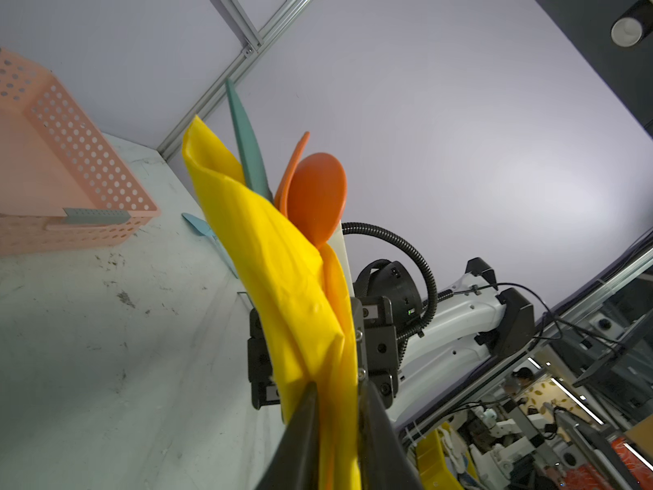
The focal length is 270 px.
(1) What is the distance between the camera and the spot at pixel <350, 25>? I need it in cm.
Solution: 70.6 centimetres.
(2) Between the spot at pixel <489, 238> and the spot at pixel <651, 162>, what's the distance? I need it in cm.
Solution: 38.9 centimetres.
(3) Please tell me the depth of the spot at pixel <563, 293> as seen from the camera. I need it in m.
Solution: 0.666 metres.
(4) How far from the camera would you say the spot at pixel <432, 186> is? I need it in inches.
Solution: 27.8 inches.
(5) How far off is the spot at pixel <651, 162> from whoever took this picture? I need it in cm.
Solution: 59.9 centimetres.
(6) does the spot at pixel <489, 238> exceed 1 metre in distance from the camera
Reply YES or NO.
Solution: NO.
